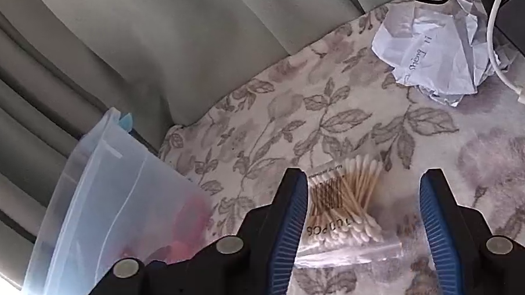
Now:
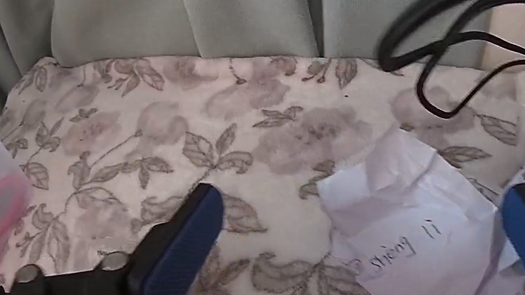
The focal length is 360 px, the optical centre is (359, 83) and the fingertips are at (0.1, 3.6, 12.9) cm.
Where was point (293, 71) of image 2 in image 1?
[351, 31]
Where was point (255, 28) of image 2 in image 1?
[315, 16]
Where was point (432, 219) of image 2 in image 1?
[427, 35]
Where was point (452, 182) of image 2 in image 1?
[428, 15]
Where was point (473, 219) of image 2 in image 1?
[443, 24]
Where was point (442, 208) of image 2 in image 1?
[429, 28]
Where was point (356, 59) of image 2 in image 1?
[385, 4]
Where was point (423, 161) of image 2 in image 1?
[411, 13]
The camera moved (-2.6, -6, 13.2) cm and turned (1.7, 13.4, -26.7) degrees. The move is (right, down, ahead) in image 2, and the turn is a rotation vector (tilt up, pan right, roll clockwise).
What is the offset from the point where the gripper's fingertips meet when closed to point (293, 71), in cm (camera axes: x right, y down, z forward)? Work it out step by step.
Match in image 1: (351, 31)
Lens distortion: small
Without the rotation = (351, 31) rotated by (-1.7, -13.4, 26.7) degrees = (291, 23)
Disparity in y = 23 - 71 = -48 px
Pixels from centre = 23 - 83 = -60 px
Depth = (focal length * move down - pixels from centre * move ahead) / disparity = (360 * (-6) - (-60) * 13.2) / (-48) = (-2160 - (-792)) / (-48) = -1368 / (-48) = 28.5 cm
Right of the camera = (x - centre x) * depth / focal length = (293 - 359) * 28.5 / 360 = -5.2 cm
Down from the camera = (y - centre y) * depth / focal length = (71 - 83) * 28.5 / 360 = -0.9 cm
Offset = (right, down, depth) - fingertips = (-5.2, -0.9, 28.5) - (0.1, 3.6, 12.9) = (-5.3, -4.5, 15.6) cm
Between the fingers? no
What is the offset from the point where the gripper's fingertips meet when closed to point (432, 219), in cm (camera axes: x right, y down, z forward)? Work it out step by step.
Match in image 1: (427, 35)
Lens distortion: small
Without the rotation = (427, 35) rotated by (-1.7, -13.4, 26.7) degrees = (356, 62)
Disparity in y = 62 - 219 = -157 px
Pixels from centre = 62 - 83 = -21 px
Depth = (focal length * move down - pixels from centre * move ahead) / disparity = (360 * (-6) - (-21) * 13.2) / (-157) = (-2160 - (-277.2)) / (-157) = -1882.8 / (-157) = 12.0 cm
Right of the camera ~ 2.6 cm
Down from the camera ~ 4.8 cm
Offset = (right, down, depth) - fingertips = (2.6, 4.8, 12.0) - (0.1, 3.6, 12.9) = (2.5, 1.2, -0.9) cm
Between the fingers? maybe
